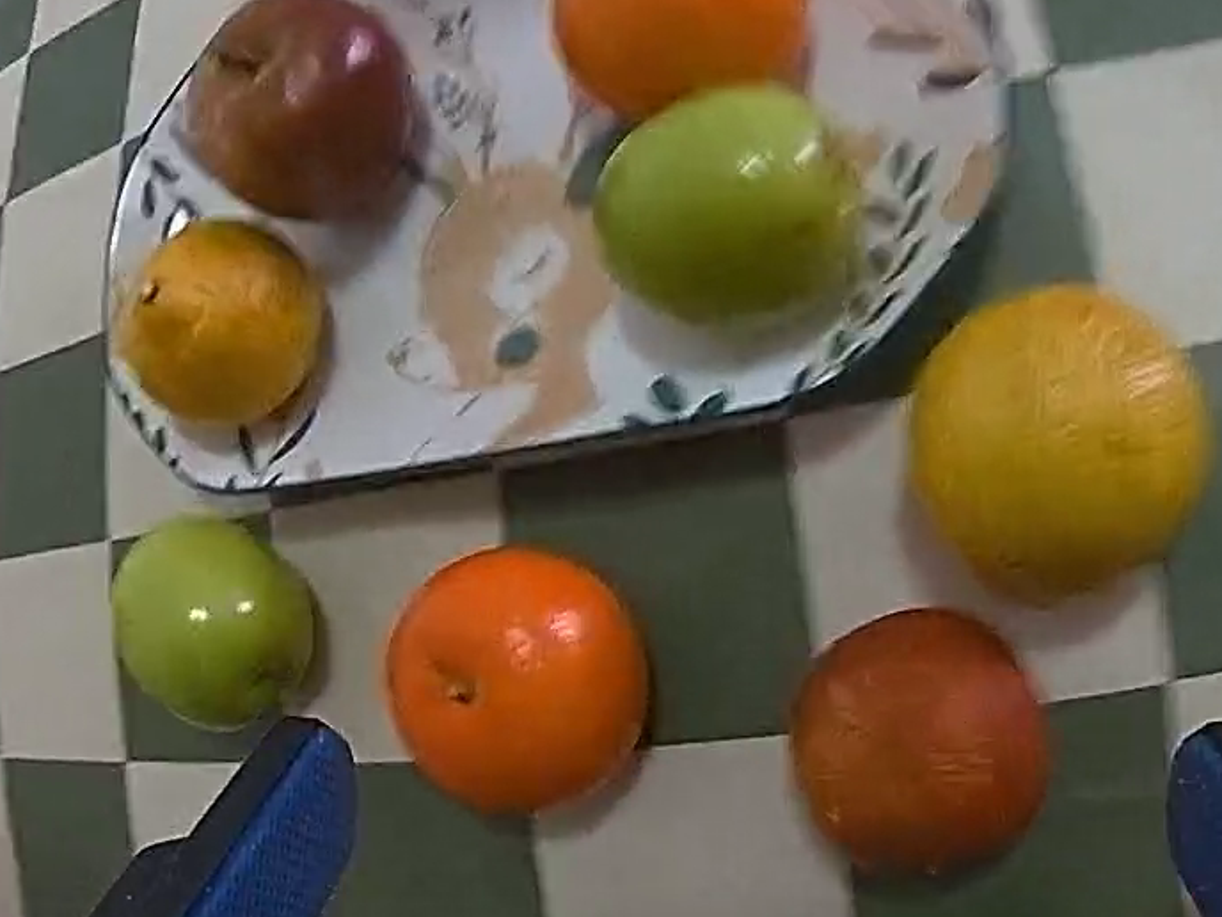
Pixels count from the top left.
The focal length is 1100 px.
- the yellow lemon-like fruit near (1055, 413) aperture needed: 57 mm
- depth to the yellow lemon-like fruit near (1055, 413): 194 mm
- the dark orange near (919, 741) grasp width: 48 mm
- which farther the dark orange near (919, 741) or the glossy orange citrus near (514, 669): the glossy orange citrus
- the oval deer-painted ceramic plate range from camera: 283 mm
